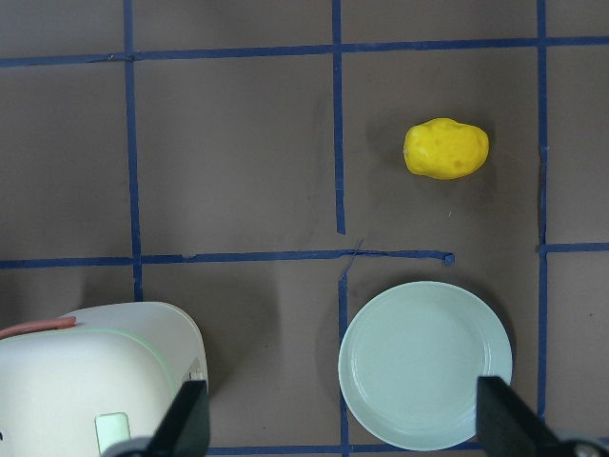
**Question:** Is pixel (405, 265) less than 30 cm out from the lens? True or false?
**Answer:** false

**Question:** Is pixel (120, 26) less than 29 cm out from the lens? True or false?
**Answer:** false

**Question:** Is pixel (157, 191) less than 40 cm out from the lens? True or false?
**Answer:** false

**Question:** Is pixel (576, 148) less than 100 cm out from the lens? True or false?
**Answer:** true

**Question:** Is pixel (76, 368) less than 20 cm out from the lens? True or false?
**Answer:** false

